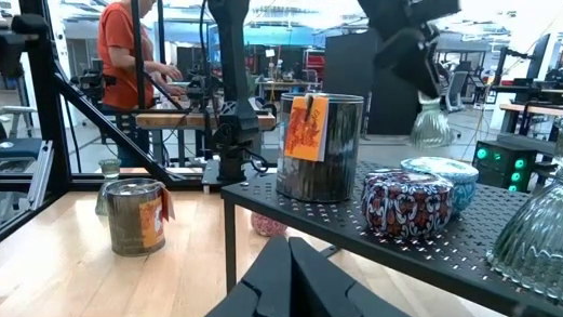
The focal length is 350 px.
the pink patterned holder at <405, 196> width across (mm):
61
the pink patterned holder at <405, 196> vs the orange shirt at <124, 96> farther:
orange shirt
